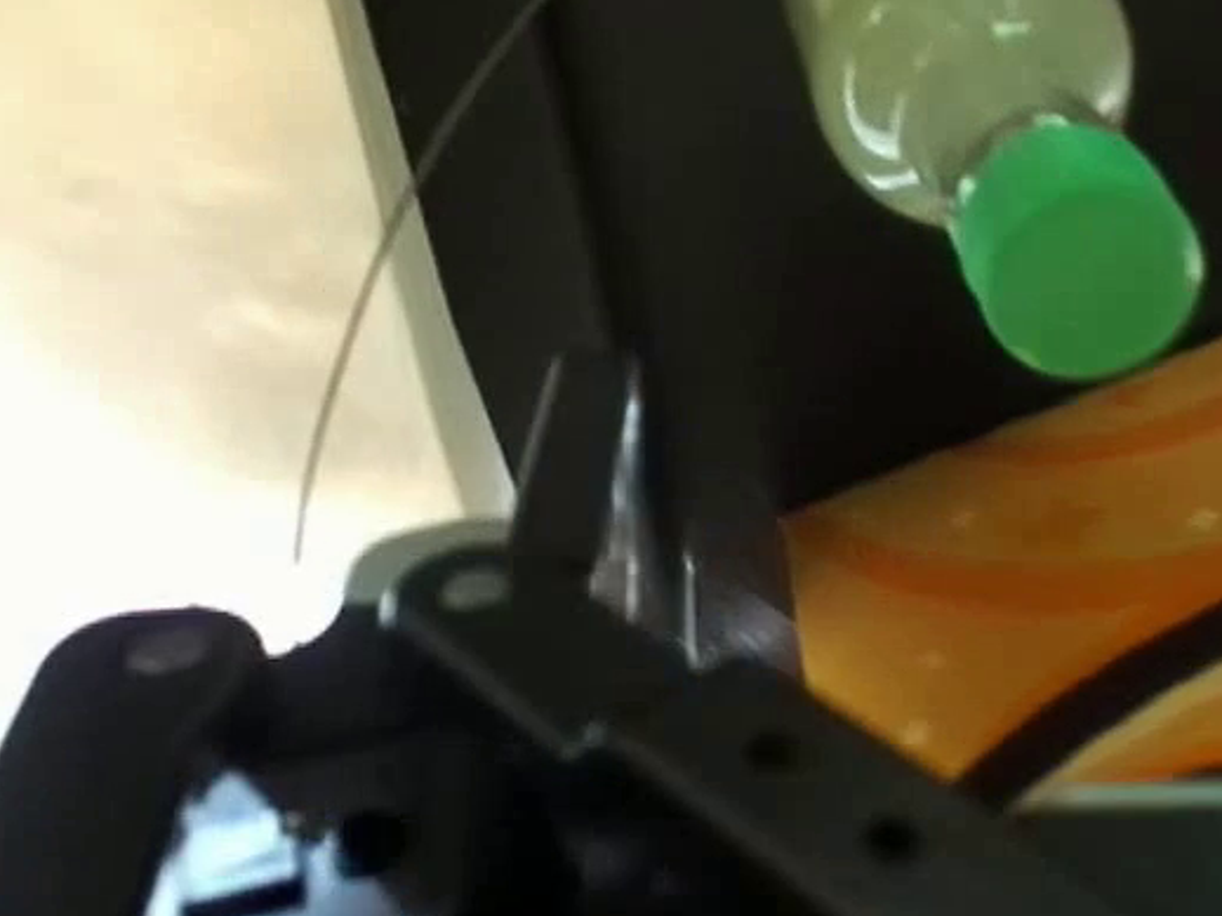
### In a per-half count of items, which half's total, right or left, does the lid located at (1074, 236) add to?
right

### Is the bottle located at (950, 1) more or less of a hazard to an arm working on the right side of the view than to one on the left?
more

